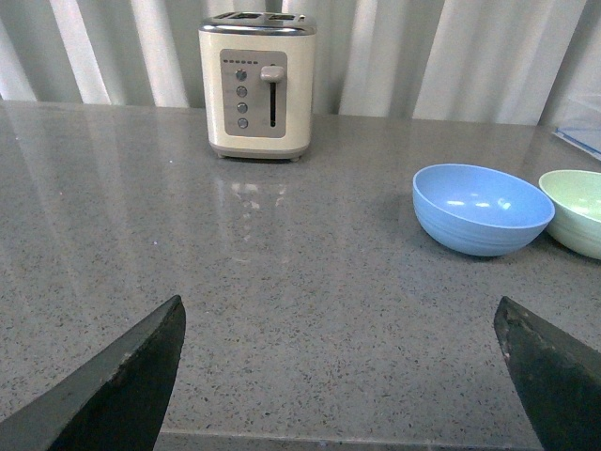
* **the blue bowl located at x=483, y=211 lateral offset from the fingertips:** 19.7 centimeters to the right
* **viewer distance to the blue bowl:** 42.0 centimeters
